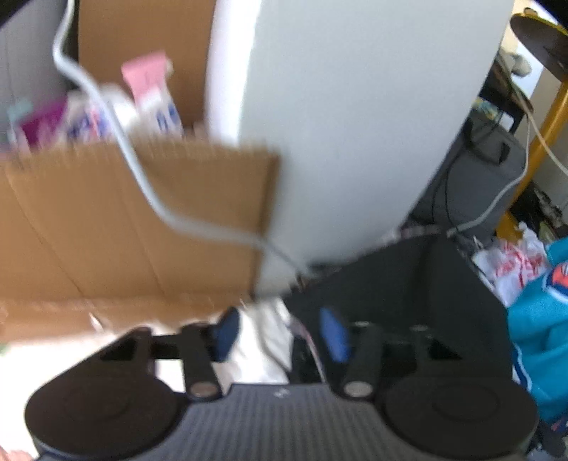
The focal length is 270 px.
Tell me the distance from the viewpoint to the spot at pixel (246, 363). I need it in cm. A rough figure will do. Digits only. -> 26
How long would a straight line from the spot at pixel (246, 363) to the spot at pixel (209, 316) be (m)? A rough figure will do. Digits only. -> 0.08
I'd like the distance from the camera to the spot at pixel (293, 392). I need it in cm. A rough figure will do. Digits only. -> 6
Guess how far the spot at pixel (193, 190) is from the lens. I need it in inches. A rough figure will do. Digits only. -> 7
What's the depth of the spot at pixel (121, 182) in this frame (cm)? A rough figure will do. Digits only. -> 16
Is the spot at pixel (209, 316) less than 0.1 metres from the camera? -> No
